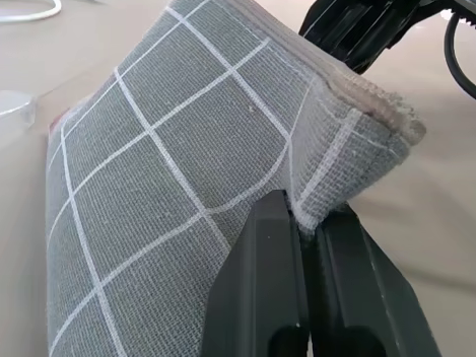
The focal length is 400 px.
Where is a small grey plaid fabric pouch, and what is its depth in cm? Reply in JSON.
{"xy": [225, 111], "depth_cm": 12.5}
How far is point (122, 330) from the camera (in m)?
0.098
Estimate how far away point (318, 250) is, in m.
0.070
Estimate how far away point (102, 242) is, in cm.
12.0
